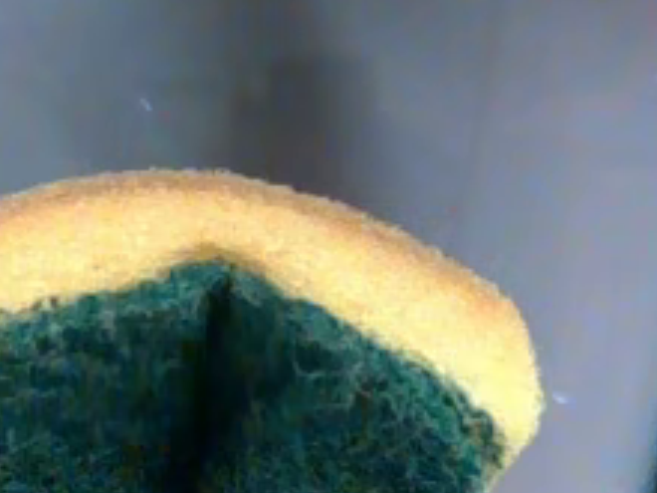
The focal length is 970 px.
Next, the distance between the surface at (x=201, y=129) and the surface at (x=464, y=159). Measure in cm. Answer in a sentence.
The distance separating the surface at (x=201, y=129) and the surface at (x=464, y=159) is roughly 5.1cm.
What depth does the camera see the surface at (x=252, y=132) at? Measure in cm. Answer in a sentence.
The surface at (x=252, y=132) lies at roughly 19.1cm from the camera.
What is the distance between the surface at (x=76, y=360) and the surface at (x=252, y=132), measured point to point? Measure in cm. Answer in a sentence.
The surface at (x=252, y=132) lies at a distance from the surface at (x=76, y=360) of about 12.5cm.
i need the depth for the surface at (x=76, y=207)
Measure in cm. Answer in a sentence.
From the lens, the surface at (x=76, y=207) is about 7.6cm away.
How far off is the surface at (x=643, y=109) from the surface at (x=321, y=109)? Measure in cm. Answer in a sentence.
A straight line from the surface at (x=321, y=109) to the surface at (x=643, y=109) would be 6.0cm long.
